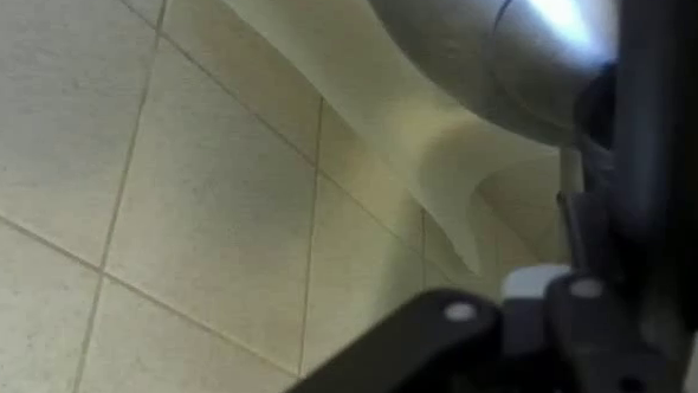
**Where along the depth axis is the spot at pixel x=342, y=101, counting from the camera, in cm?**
46.1 cm

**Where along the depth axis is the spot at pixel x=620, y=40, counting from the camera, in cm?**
14.2 cm

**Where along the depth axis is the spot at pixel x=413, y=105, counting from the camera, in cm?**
51.4 cm

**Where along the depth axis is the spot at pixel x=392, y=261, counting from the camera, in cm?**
47.4 cm

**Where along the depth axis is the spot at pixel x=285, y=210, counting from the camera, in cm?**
40.2 cm

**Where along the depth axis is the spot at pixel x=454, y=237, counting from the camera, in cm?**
55.0 cm

